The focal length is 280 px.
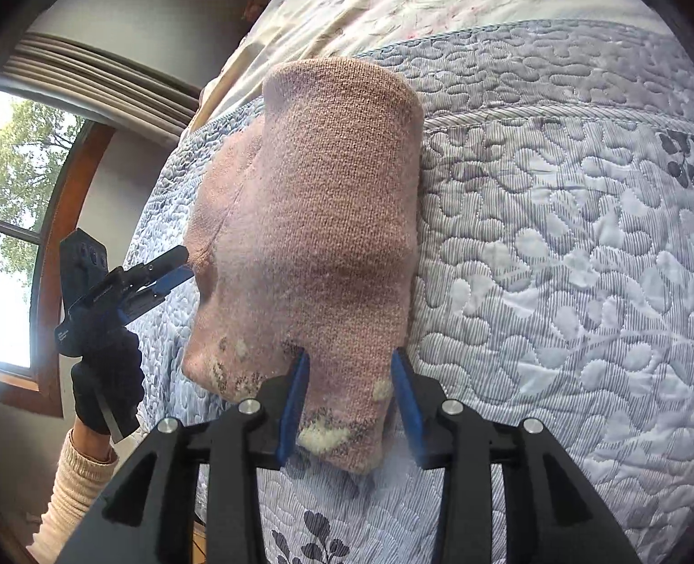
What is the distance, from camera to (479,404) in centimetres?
12.8

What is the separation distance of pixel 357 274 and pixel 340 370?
50 mm

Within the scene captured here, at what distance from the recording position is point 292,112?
0.140m

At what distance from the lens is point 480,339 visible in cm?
13.8

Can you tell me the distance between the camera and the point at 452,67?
0.676 feet

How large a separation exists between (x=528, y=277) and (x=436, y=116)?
0.164 metres

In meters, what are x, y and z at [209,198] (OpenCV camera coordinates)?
(-0.137, -0.084, 0.244)

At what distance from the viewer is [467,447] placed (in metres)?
0.059

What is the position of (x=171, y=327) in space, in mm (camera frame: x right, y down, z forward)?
(-253, 65, 338)

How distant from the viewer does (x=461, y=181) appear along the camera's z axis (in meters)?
0.173

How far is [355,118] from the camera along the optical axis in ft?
0.437

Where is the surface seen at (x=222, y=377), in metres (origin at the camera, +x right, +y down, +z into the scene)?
(-0.099, 0.075, 0.195)

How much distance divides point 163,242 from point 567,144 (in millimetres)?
634

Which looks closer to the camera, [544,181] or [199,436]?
[199,436]

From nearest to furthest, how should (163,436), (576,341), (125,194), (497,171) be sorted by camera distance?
(163,436), (576,341), (497,171), (125,194)

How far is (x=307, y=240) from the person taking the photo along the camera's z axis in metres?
0.134

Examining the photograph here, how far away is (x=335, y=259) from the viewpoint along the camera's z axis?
0.435 feet

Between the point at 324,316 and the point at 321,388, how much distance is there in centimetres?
3.9

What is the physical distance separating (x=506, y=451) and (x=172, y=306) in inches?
17.00

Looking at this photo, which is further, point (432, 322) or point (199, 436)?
point (432, 322)

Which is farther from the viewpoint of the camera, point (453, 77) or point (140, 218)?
point (140, 218)

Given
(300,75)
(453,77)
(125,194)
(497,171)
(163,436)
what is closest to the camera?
(163,436)

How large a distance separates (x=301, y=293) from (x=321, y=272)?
0.053 ft
